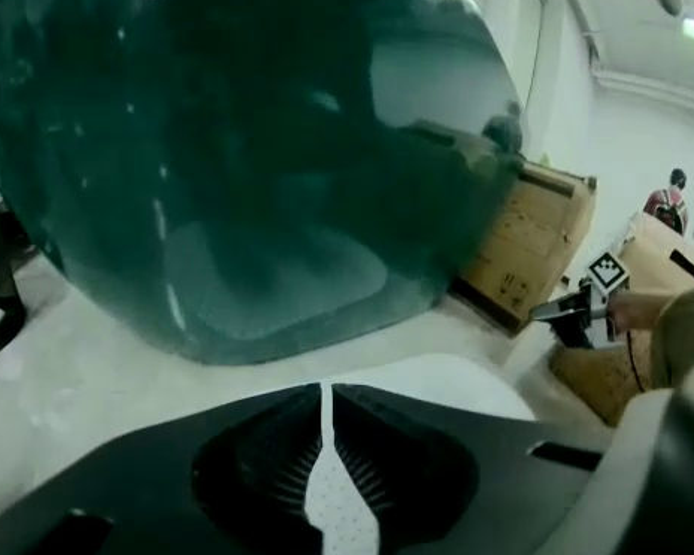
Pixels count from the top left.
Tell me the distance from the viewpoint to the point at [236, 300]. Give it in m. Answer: approximately 0.237 m
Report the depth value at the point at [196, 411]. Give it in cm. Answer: approximately 24.3 cm
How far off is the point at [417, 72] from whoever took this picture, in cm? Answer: approximately 17.6 cm
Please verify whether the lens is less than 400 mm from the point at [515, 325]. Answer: nope
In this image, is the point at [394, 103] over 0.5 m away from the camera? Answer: nope
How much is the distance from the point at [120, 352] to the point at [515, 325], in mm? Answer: approximately 1014 mm
